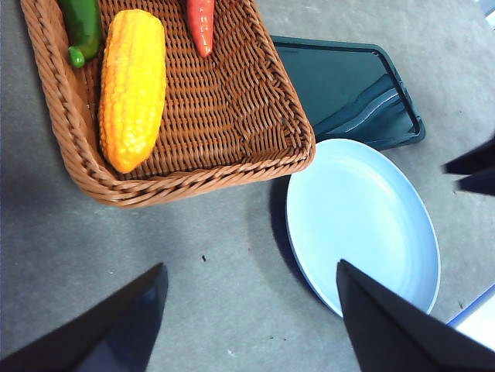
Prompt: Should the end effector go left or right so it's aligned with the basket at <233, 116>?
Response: Left.

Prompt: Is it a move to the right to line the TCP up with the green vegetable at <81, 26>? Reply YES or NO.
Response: NO.

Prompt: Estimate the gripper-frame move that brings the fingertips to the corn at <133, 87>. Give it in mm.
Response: Left 89 mm, up 49 mm, forward 162 mm.

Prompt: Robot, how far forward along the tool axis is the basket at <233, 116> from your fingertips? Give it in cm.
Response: 25.6 cm.

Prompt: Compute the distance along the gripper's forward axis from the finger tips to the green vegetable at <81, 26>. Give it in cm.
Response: 19.8 cm.

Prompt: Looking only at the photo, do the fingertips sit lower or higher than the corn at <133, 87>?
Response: Lower.

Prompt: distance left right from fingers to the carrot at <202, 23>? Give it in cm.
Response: Left 5.3 cm.

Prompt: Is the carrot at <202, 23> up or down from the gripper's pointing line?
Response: Up.

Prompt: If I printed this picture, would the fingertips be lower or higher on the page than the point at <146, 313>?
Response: Higher.

